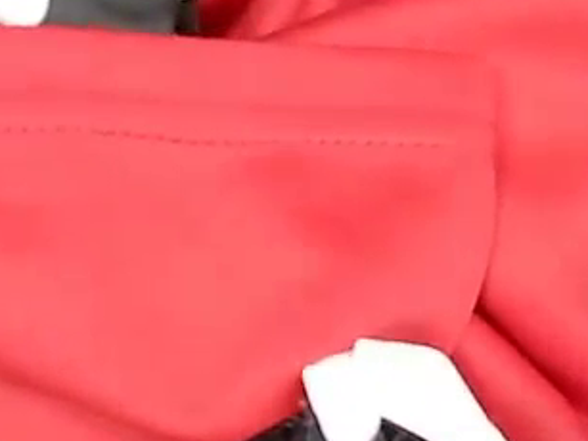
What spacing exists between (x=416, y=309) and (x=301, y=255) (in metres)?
0.020

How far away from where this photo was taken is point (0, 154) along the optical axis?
134 millimetres

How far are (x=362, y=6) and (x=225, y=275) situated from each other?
0.180 feet

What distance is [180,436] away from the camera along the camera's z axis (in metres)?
0.135

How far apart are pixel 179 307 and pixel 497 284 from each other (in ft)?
0.168

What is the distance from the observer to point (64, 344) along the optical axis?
0.132 metres

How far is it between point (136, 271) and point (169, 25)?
4.4cm

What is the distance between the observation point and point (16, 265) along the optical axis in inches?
5.23

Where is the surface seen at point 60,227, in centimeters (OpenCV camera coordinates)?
(-3.5, 0.1, 13.4)

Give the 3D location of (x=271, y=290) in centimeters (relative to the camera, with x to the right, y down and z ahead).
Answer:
(-0.4, 1.1, 13.4)

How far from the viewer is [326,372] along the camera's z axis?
134mm

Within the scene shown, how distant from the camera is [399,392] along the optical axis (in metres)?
0.128

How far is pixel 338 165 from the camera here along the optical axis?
136 mm

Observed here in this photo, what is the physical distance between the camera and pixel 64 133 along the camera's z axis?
0.134 meters

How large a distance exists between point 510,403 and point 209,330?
52 millimetres

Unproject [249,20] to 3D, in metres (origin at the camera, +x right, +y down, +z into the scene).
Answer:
(-0.008, -0.039, 0.173)

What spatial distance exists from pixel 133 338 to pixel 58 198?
0.077ft

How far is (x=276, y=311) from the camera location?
134 mm
